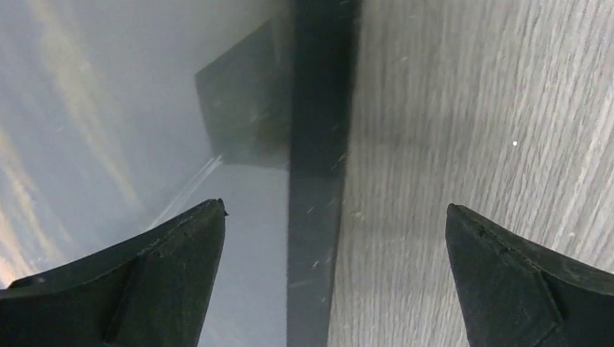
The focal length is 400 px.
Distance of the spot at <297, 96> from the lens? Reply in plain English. The z-distance from the camera to the spot at <297, 96> is 15.5 centimeters.
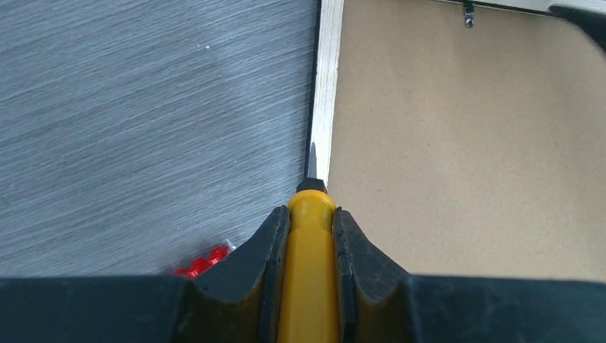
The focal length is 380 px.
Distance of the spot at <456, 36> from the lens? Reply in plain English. The z-distance from the camera to the spot at <456, 36> is 28.1 centimeters.
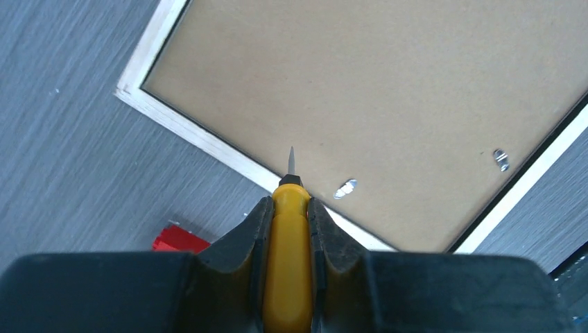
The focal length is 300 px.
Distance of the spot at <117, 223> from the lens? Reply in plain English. The z-distance from the camera to the spot at <117, 223> is 27.8 centimeters.
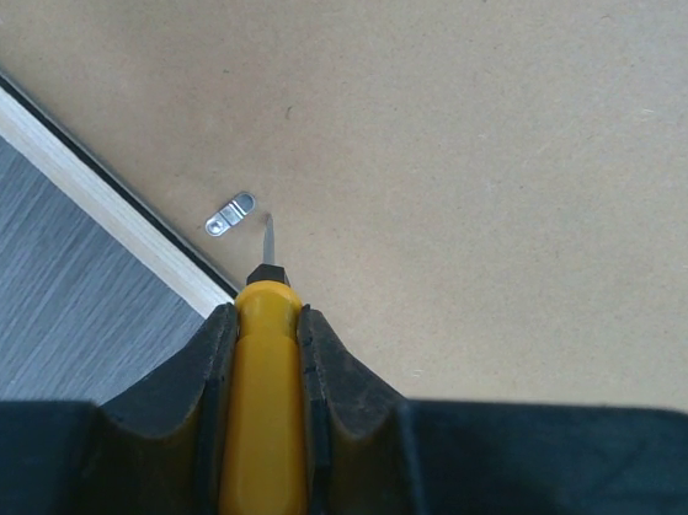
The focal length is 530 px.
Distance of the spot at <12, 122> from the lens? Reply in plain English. The z-distance from the camera to the spot at <12, 122> is 18.1 centimeters.
